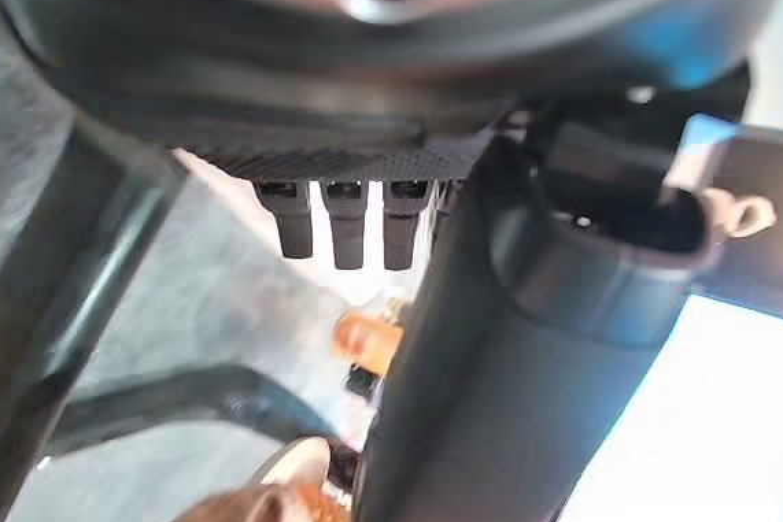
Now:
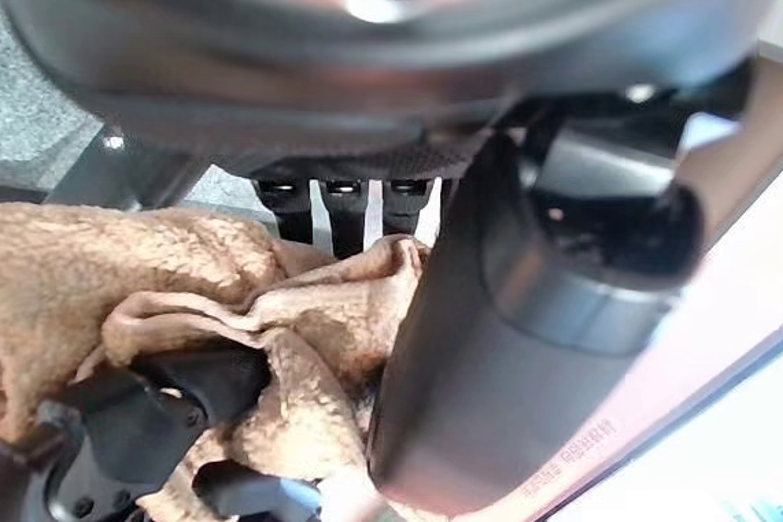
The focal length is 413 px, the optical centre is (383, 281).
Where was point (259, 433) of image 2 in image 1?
out of view
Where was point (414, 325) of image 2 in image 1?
on the gripper
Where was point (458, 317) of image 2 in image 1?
on the gripper
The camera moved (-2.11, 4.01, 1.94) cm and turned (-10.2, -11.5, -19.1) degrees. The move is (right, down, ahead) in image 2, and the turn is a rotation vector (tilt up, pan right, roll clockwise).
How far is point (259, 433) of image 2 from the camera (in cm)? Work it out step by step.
In image 1: out of view, so can't triangulate
Depth by eye ~ 10.2 cm
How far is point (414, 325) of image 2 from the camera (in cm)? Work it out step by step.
In image 1: it moves with the camera, so can't triangulate
Depth by eye ~ 7.5 cm
